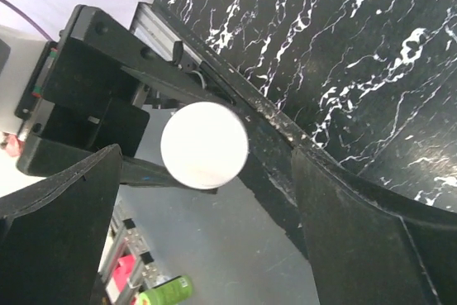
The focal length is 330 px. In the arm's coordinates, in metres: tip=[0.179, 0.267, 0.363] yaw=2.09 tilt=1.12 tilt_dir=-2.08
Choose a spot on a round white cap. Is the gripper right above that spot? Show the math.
Round white cap: pixel (205, 141)
Spot straight below the gripper: (243, 149)
Gap right in the image ≈ -0.017 m
Gap up in the image ≈ 0.003 m
Image right, in the arm's axes = (cos(yaw), sin(yaw)) = (cos(2.09), sin(2.09)) = (-0.496, 0.868)
Image up, in the arm's axes = (-sin(yaw), cos(yaw)) = (-0.868, -0.496)
Move = gap right * image right + gap up * image up = -0.017 * (-0.496, 0.868) + 0.003 * (-0.868, -0.496) = (0.006, -0.016) m
New position = tip + move = (0.179, 0.267) + (0.006, -0.016) = (0.185, 0.251) m
Length of the move = sqrt(0.006^2 + (-0.016)^2) = 0.017 m
Lined up (within 0.02 m)? 0.017 < 0.02, so yes
